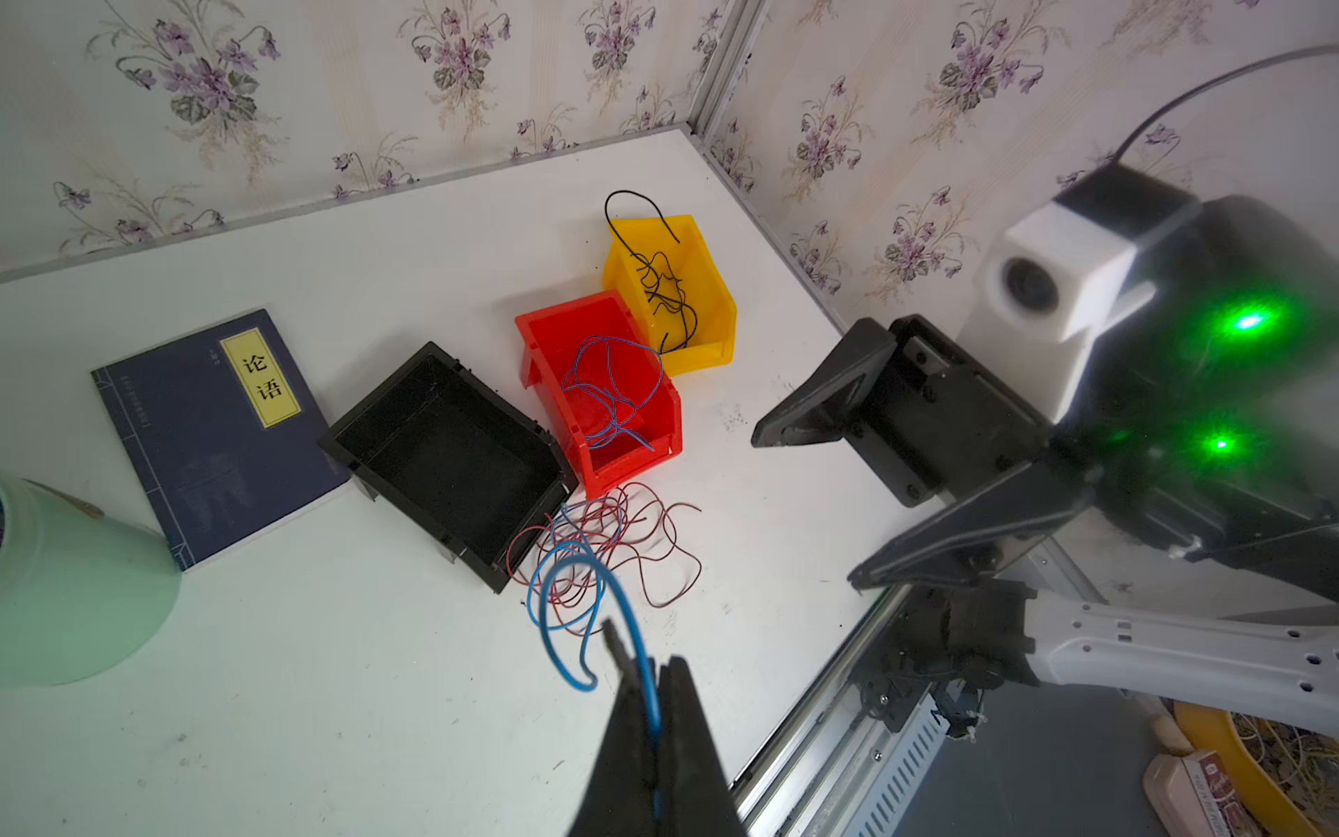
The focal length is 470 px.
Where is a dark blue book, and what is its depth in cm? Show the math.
Location: (211, 405)
Opposite edges: (181, 338), (267, 526)
Size in the image = √((267 − 181)² + (526 − 338)²) = 207 px
Actual size ≈ 18.2 cm
Depth = focal length × actual size / size in the image = 470 × 18.2 / 207 = 41.3 cm
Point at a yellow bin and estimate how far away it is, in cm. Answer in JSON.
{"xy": [694, 263], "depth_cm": 60.4}
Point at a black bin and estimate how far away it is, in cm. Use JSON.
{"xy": [439, 446], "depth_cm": 46.3}
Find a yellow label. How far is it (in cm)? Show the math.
Location: (258, 370)
Opposite edges: (239, 334), (284, 420)
Size in the image = √((284 − 239)² + (420 − 334)²) = 97 px
Actual size ≈ 9.0 cm
Depth = focal length × actual size / size in the image = 470 × 9.0 / 97 = 43.6 cm
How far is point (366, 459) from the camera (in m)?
0.429
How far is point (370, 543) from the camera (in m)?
0.415
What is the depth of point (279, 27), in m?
0.418
